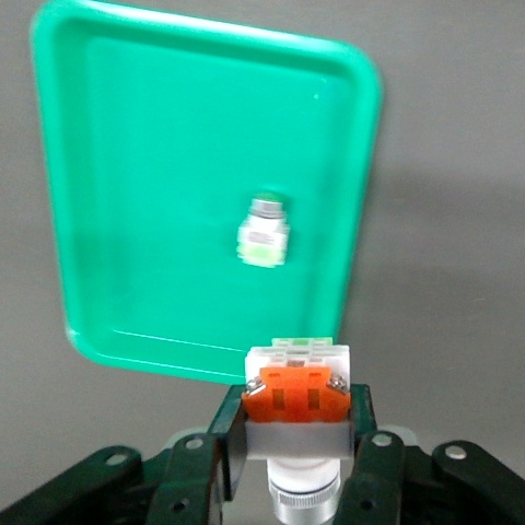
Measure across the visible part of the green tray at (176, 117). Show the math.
Actual span ≈ 26.3 cm
Edges: (48, 174), (357, 226)
Span in pixels = √((357 − 48)² + (226 − 174)²) = 313 px
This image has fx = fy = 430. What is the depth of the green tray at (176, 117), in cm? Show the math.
Distance from the camera = focal length × actual span ÷ span in pixels = 430 × 26.3 ÷ 313 = 36.1 cm
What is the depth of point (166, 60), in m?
0.341
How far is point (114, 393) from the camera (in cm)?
48.9
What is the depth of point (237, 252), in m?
0.409
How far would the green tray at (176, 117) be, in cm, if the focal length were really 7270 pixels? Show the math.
Distance from the camera = focal length × actual span ÷ span in pixels = 7270 × 26.3 ÷ 313 = 610.9 cm
